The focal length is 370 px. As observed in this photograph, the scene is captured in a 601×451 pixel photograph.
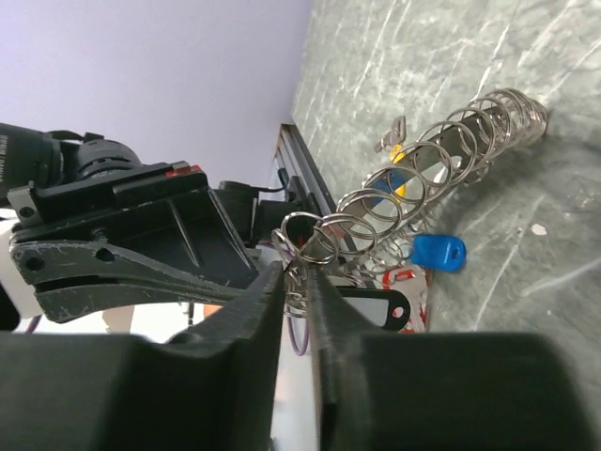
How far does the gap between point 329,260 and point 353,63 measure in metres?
0.328

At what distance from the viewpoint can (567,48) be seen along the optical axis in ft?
0.546

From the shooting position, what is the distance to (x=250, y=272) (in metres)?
0.174

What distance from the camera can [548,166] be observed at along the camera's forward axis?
0.560ft

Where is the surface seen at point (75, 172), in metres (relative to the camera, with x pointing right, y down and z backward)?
(-0.159, -0.035, -0.252)

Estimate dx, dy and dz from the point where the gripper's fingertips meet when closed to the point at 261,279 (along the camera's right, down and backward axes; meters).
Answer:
(-0.010, 0.000, 0.028)

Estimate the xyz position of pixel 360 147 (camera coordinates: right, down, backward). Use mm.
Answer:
(54, -79, -383)

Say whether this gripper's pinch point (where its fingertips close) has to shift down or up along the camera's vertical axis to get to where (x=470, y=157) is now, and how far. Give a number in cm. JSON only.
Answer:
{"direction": "up", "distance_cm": 4.9}

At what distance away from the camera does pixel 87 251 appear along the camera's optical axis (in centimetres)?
17.6

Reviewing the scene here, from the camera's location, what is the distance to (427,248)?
0.766 feet

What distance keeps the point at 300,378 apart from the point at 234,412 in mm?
475

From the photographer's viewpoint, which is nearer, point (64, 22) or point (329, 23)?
point (329, 23)

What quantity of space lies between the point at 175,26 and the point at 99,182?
54.5 centimetres

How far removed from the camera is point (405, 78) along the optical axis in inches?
11.98

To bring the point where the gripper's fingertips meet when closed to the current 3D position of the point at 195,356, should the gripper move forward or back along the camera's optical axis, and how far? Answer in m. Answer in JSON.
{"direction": "back", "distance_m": 0.107}

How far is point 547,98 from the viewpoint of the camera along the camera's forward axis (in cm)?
17.5

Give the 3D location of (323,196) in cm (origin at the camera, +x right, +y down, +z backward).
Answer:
(2.1, -3.5, -48.7)

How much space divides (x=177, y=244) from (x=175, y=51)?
1.897ft

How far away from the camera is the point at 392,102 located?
0.323 metres

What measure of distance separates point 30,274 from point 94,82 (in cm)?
60.0

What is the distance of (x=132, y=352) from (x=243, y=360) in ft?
0.113

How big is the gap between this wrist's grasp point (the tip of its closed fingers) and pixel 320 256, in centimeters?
1.6

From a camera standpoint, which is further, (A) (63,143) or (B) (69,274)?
(A) (63,143)

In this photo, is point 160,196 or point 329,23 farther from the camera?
point 329,23

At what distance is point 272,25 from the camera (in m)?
0.656

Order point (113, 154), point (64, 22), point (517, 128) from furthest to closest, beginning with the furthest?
point (64, 22), point (113, 154), point (517, 128)

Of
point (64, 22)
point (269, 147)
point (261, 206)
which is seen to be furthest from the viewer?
point (269, 147)
